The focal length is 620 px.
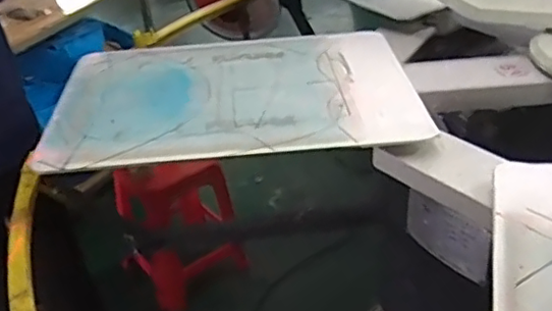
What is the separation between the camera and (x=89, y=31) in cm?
242.2

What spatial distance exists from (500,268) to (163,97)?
86.5 centimetres

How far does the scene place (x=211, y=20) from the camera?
2784mm

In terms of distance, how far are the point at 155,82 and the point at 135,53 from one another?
0.219 metres

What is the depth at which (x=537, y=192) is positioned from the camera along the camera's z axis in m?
1.077

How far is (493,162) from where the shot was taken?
1235 mm

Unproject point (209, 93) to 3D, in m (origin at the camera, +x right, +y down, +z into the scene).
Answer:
(-0.160, -0.149, 1.487)

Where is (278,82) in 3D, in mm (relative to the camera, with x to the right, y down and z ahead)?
(6, -181, 1528)

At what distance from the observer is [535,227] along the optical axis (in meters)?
1.010

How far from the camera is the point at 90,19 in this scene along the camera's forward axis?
2.551 metres

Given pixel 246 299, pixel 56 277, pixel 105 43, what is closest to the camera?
pixel 56 277

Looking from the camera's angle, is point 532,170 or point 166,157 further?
point 166,157

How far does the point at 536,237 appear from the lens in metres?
0.988

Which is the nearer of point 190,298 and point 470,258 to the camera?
point 470,258

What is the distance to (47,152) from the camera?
127.3cm

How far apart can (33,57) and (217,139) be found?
116.4 centimetres

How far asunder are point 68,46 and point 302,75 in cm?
107.6

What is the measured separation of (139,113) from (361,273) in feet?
2.880

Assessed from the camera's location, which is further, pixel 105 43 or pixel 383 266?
pixel 105 43

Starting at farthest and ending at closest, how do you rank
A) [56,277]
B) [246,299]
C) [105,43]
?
[105,43] > [246,299] > [56,277]

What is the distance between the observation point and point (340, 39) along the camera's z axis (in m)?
1.715

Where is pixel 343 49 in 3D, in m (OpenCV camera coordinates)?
(0.180, -0.282, 1.648)

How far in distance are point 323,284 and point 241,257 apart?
0.277 m
